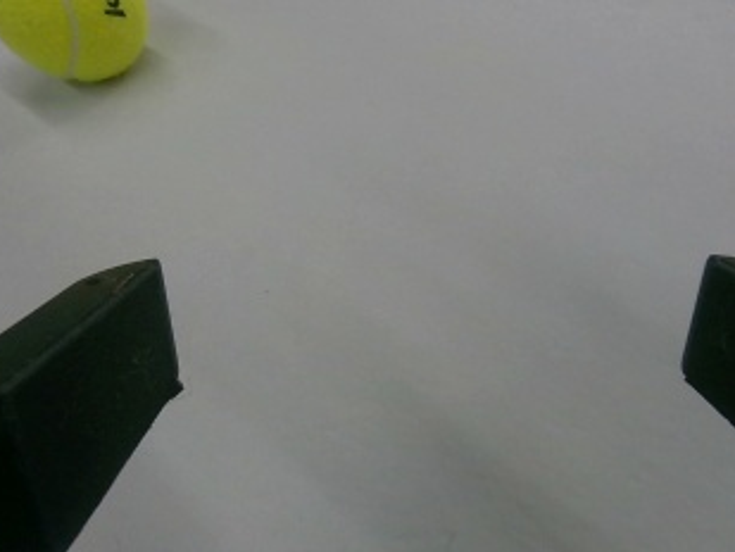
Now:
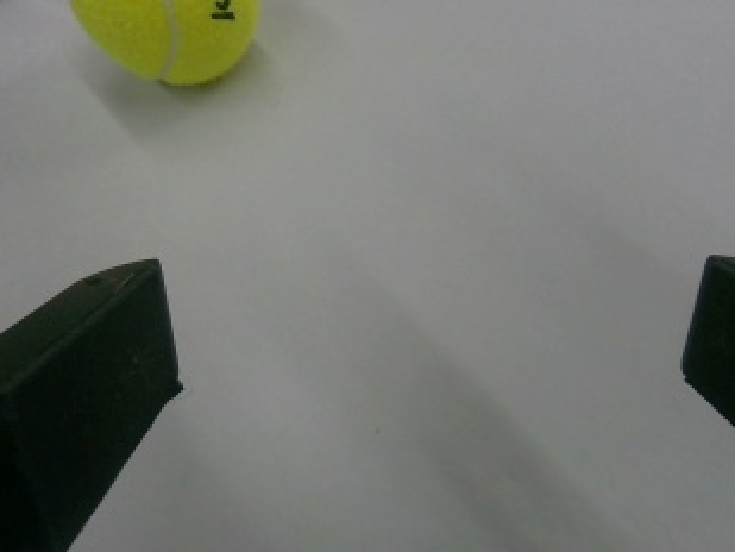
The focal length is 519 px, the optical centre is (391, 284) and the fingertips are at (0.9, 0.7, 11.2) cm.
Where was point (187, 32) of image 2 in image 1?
[85, 25]
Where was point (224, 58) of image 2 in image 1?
[122, 51]
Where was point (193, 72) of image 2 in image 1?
[97, 64]
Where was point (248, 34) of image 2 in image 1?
[140, 31]
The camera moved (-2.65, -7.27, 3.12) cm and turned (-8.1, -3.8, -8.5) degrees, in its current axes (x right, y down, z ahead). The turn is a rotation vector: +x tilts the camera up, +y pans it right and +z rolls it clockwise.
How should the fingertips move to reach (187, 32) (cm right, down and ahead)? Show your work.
In image 1: (85, 25)
Lens distortion: small
Corrected for the turn = (85, 25) rotated by (8.1, 3.8, 8.5) degrees = (153, -107)
Disparity in y = -107 - 32 = -139 px
Pixels from centre = -107 - 284 = -391 px
Depth = (focal length * move down - pixels from centre * move ahead) / disparity = (519 * (-7.27) - (-391) * 3.12) / (-139) = (-3773.13 - (-1219.92)) / (-139) = -2553.21 / (-139) = 18.4 cm
Right of the camera ~ -7.3 cm
Down from the camera ~ -9.0 cm
From the fingertips = (right, down, depth) - fingertips = (-7.3, -9.0, 18.4) - (0.9, 0.7, 11.2) = (-8.2, -9.7, 7.2) cm
Would the fingertips close on that exact spot? no
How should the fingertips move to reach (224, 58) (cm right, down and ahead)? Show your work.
In image 1: (122, 51)
Lens distortion: small
Corrected for the turn = (122, 51) rotated by (8.1, 3.8, 8.5) degrees = (188, -73)
Disparity in y = -73 - 58 = -131 px
Pixels from centre = -73 - 284 = -357 px
Depth = (focal length * move down - pixels from centre * move ahead) / disparity = (519 * (-7.27) - (-357) * 3.12) / (-131) = (-3773.13 - (-1113.84)) / (-131) = -2659.29 / (-131) = 20.3 cm
Right of the camera = (x - centre x) * depth / focal length = (224 - 391) * 20.3 / 519 = -6.5 cm
Down from the camera = (y - centre y) * depth / focal length = (58 - 284) * 20.3 / 519 = -8.8 cm
From the fingertips = (right, down, depth) - fingertips = (-6.5, -8.8, 20.3) - (0.9, 0.7, 11.2) = (-7.4, -9.5, 9.1) cm
Would the fingertips close on that exact spot? no
